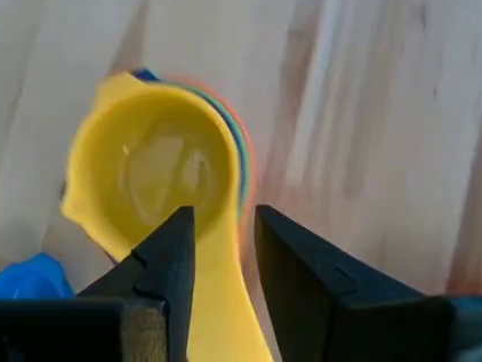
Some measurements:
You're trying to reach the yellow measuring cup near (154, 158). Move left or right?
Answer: left
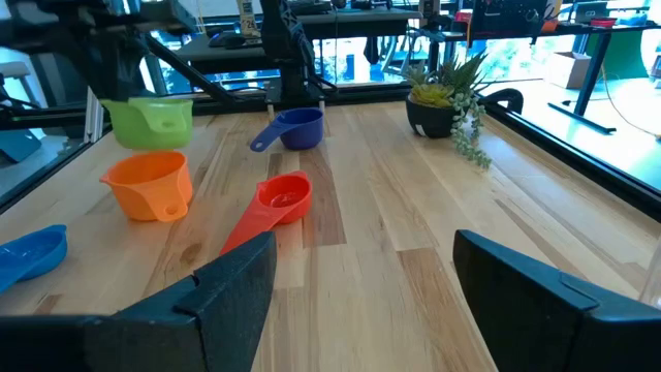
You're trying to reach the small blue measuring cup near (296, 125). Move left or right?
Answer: left
